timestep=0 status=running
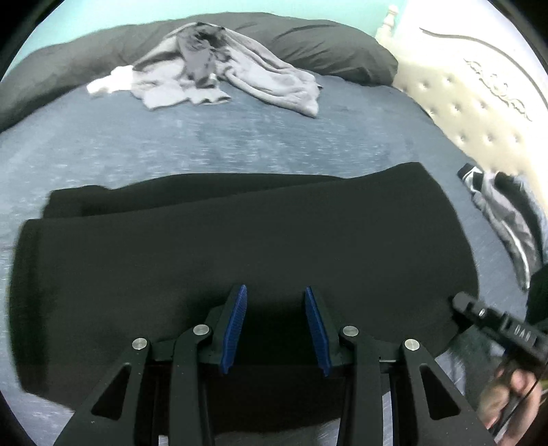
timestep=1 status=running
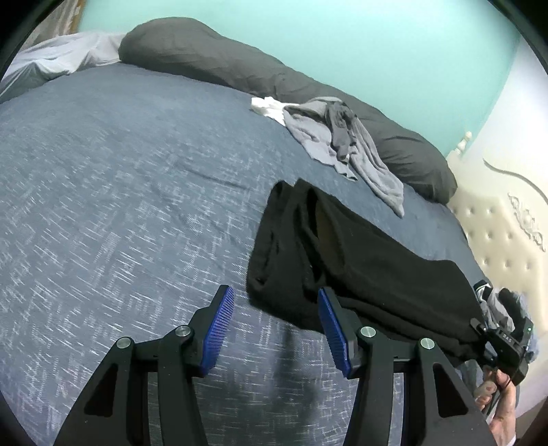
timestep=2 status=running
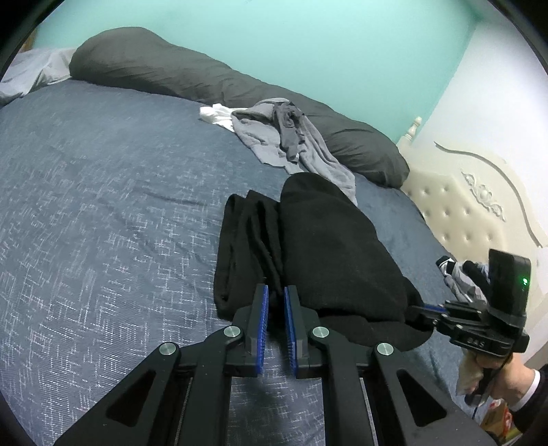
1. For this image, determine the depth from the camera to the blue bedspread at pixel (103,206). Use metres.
0.176 meters
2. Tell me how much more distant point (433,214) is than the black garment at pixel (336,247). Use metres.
0.783 meters
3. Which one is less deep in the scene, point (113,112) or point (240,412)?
point (240,412)
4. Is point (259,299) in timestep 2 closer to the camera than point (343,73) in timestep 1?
yes
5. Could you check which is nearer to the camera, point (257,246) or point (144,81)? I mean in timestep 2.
point (257,246)
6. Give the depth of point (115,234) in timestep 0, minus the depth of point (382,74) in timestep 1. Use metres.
-0.642 meters
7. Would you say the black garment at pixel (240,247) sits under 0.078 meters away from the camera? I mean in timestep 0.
no
